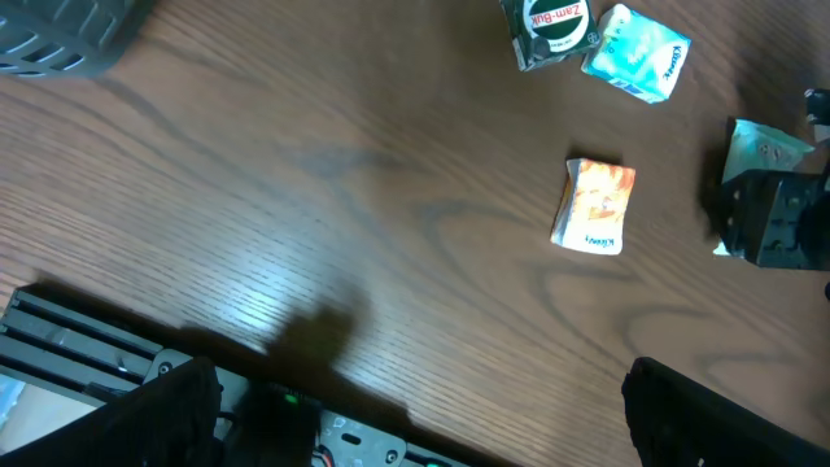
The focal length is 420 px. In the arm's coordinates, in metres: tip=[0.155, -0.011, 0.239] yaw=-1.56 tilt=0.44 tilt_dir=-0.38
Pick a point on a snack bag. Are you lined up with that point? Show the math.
Snack bag: pixel (601, 183)
Where the gripper would land: (363, 259)
Error right in the image: about 0.188 m
Error up in the image: about 0.062 m
Image right, in the arm's axes = (cos(yaw), sin(yaw)) = (cos(-1.56), sin(-1.56)) = (0.011, -1.000)
Image up, in the arm's axes = (-sin(yaw), cos(yaw)) = (1.000, 0.011)
Move = error right * image right + error up * image up = 0.188 * (0.011, -1.000) + 0.062 * (1.000, 0.011) = (0.064, -0.187) m
Target = tip + move = (0.155, -0.011) + (0.064, -0.187) = (0.219, -0.198) m
Length of the move = sqrt(0.064^2 + (-0.187)^2) = 0.198 m
Lined up (within 0.02 m)? 0.198 >= 0.02, so no
